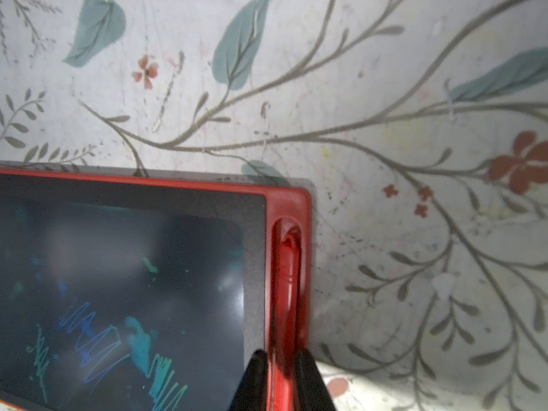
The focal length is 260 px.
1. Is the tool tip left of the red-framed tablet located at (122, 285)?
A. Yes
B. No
B
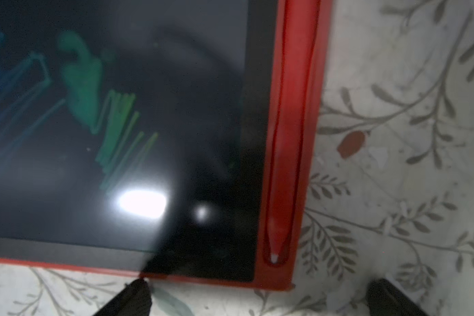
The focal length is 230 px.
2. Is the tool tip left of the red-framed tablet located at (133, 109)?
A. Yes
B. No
B
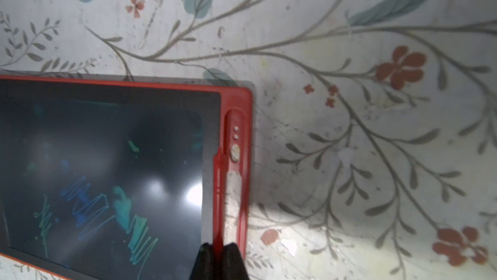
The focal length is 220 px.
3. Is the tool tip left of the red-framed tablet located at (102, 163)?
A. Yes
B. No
B
